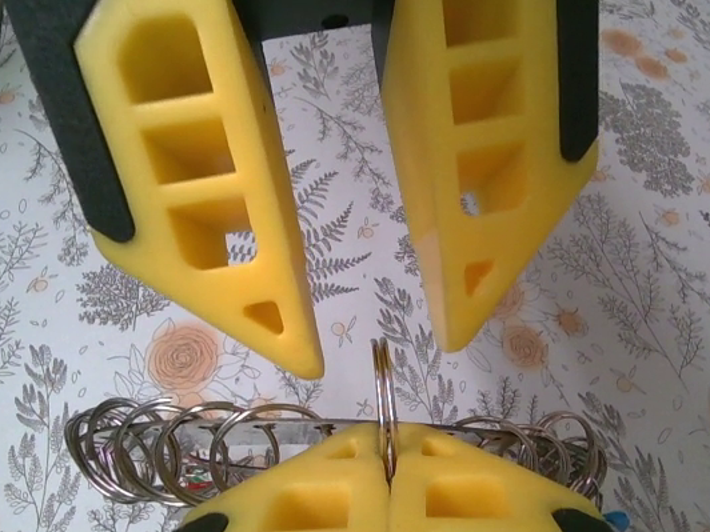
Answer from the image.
Looking at this photo, what's the depth of the point at <474, 3> (centimeters)? No need to be exact. Approximately 7 centimeters.
How much more depth does the point at <483, 379> have than the point at <414, 475> (centimeters)? No need to be exact. Approximately 24 centimeters.
please estimate depth for the point at <95, 108>
Report lengths in centimeters. No need to be exact. Approximately 7 centimeters.
